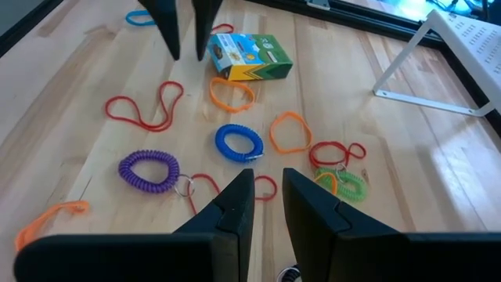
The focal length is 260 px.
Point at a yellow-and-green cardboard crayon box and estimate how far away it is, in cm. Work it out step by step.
Position in the image: (249, 56)
Edge pixels: (211, 57), (287, 57)
Span in pixels = 287 - 211 = 76 px
Actual span ≈ 10.8 cm
Distance = focal length · actual span / span in pixels = 260 · 10.8 / 76 = 36.9 cm
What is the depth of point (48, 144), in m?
0.244
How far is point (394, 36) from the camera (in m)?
0.549
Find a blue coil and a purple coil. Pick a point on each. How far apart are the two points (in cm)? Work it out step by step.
Blue coil: pixel (239, 129), depth ≈ 29.9 cm
Purple coil: pixel (145, 155), depth ≈ 25.5 cm
Difference across the image ≈ 9.6 cm
Depth difference = 29.9 - 25.5 = 4.4 cm
Distance = √(difference across the image² + depth difference²) = √(9.6² + 4.4²) = 10.6 cm
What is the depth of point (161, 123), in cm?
28.8
